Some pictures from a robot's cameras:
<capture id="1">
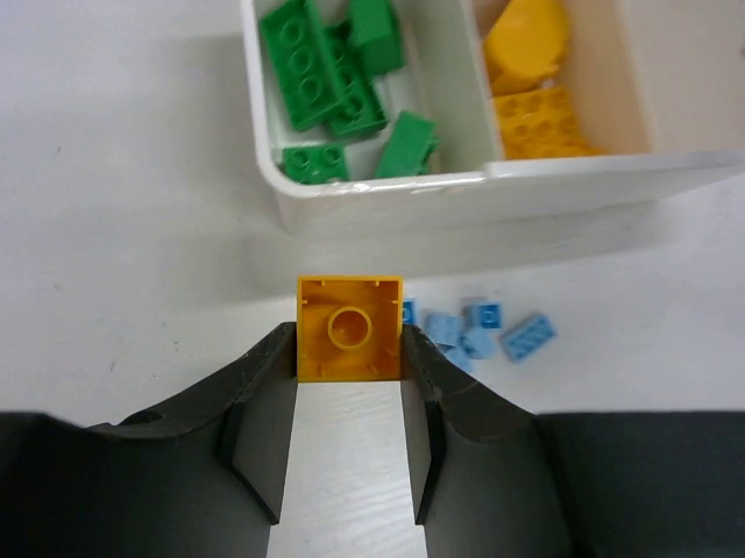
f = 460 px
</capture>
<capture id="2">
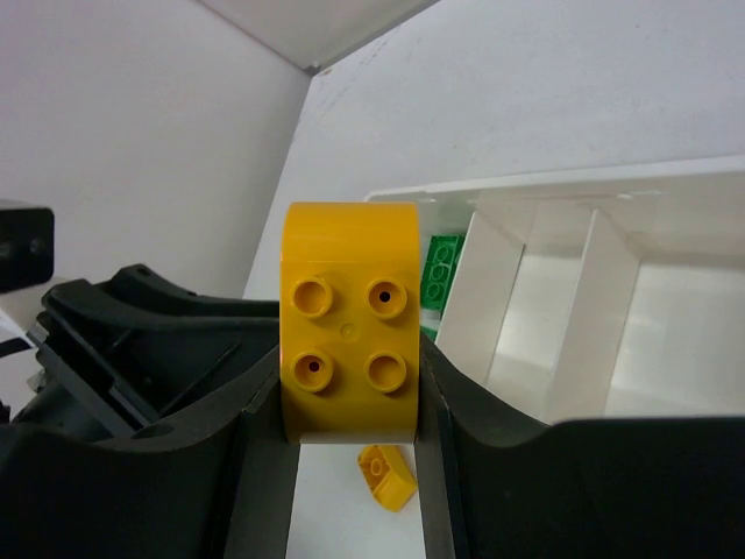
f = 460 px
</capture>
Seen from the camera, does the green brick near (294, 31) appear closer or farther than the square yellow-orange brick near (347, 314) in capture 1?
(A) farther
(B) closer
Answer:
A
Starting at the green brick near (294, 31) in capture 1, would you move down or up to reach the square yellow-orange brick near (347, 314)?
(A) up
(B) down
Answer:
B
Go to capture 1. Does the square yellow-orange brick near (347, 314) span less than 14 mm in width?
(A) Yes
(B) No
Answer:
B
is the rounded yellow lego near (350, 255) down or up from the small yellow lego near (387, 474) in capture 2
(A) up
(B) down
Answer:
A
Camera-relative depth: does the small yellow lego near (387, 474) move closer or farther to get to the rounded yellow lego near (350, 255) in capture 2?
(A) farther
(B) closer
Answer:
B
